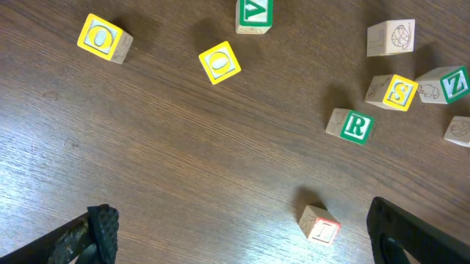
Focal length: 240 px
Give the along-axis distance from the fingertip plane to the block at column 103, row 39. Use cm. -> about 15.1 cm
Based on the wrist camera, what up or down move of the end effector aligns it with the yellow cube at column 219, row 61? Use cm. -> 3.4 cm up
Would you say the block at column 103, row 39 is left or right of the gripper? -> left
Does the small green-faced cube at column 349, row 124 appear on the right-hand side relative to the gripper? Answer yes or no. -> yes
